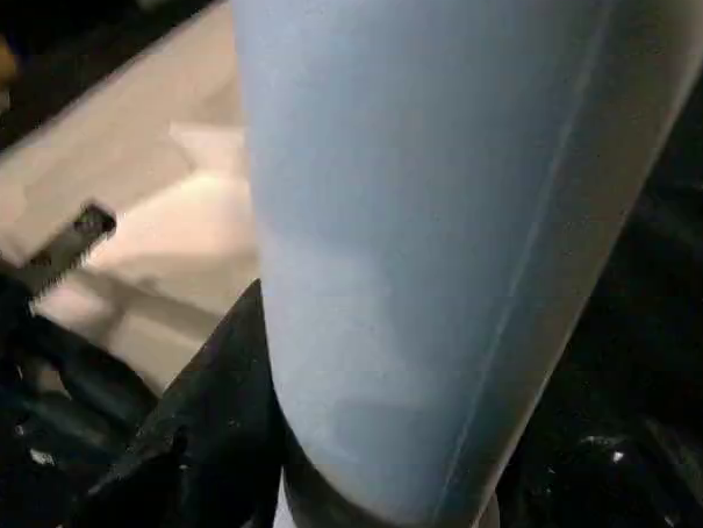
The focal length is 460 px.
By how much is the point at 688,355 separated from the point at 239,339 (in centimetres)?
17.4

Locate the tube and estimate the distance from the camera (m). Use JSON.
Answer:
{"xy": [442, 237], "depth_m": 0.046}

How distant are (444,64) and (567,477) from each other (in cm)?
5.8

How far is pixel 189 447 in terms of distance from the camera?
6.1 cm

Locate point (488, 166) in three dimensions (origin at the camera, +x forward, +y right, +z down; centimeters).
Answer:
(4.2, 1.2, -0.9)

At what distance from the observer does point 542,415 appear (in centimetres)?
6.7

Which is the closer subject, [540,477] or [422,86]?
[422,86]

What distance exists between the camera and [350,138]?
43 mm

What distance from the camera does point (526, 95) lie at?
0.126ft

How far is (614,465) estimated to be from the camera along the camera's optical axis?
0.199ft

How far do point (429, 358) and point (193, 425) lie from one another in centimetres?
3.4

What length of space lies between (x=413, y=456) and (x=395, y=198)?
0.038 meters

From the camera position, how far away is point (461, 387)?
56 millimetres

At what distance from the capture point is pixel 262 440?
0.218ft

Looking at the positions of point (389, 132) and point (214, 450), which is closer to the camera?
point (389, 132)

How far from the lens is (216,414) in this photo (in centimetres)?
6.6

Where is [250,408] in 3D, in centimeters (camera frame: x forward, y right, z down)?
(6.8, -1.5, 2.2)
